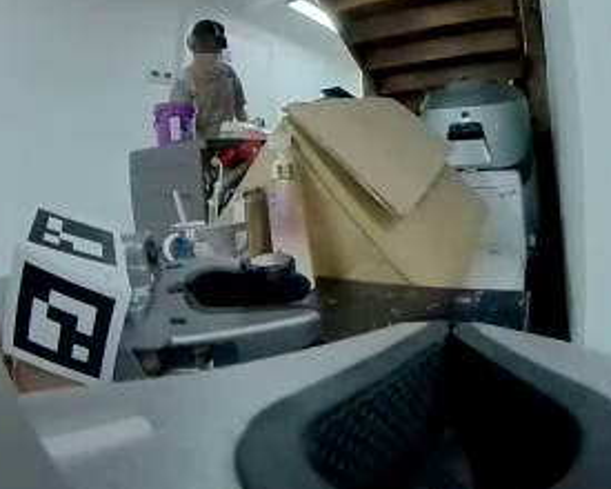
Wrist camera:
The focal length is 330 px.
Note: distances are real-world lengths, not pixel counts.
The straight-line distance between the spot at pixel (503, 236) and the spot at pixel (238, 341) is 96 cm.
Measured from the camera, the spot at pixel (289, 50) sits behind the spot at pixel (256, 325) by 316 cm.
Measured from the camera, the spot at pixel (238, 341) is 22 cm away.
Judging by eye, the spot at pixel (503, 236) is 93 cm from the camera.
